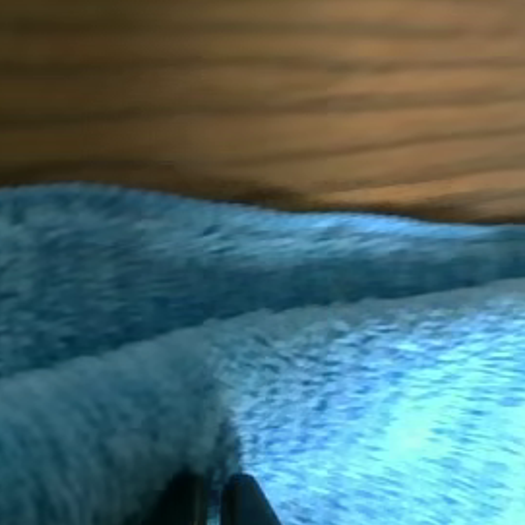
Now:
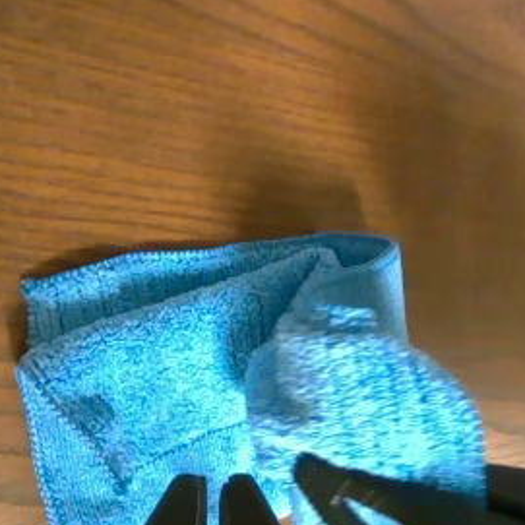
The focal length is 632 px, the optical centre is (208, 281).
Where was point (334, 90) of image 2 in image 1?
out of view
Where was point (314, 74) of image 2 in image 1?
out of view
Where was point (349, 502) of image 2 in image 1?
out of view
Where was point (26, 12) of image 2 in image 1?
out of view
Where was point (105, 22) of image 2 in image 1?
out of view
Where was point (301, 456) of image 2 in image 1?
out of view
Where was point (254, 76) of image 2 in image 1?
out of view
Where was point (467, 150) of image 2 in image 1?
out of view
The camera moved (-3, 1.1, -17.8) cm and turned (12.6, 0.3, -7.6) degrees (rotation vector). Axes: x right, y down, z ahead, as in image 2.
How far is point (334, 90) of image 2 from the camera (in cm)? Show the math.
Match in image 1: out of view, so can't triangulate
Estimated depth ≈ 28.4 cm
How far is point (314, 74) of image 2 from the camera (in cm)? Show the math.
Match in image 1: out of view, so can't triangulate
Estimated depth ≈ 27.9 cm
